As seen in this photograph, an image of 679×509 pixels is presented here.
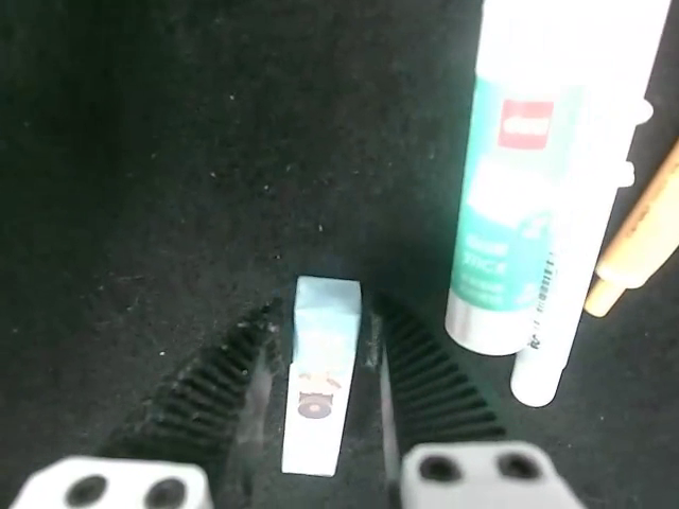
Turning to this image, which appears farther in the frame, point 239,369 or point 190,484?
point 239,369

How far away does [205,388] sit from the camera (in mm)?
97

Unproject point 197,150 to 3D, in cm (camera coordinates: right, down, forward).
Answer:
(-3.5, -2.4, 10.9)

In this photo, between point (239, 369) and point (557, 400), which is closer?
point (239, 369)

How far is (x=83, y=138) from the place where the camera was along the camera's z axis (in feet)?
0.359

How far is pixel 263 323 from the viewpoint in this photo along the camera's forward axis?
116 mm

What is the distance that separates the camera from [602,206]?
0.321ft

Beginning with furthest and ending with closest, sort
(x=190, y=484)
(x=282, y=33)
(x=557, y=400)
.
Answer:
(x=557, y=400) > (x=282, y=33) > (x=190, y=484)

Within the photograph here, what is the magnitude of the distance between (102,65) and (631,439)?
0.176 metres

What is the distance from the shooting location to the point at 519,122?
0.278 ft

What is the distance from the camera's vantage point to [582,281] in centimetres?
10.9

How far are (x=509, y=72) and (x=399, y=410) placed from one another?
6.4 centimetres

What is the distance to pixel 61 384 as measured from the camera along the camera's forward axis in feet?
0.488

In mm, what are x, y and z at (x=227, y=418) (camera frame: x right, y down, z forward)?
(-23, 31, 91)

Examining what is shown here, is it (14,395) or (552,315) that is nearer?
(552,315)

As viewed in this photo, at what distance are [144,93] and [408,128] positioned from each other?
5.8cm

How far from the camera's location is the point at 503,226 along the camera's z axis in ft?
0.312

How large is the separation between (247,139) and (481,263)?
0.191ft

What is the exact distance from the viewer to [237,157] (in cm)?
11.0

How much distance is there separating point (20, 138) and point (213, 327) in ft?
0.213

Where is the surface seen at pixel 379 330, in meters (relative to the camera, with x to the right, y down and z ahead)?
(0.007, 0.018, 0.115)

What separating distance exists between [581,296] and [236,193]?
8.5 cm

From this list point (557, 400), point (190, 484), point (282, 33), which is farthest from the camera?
point (557, 400)
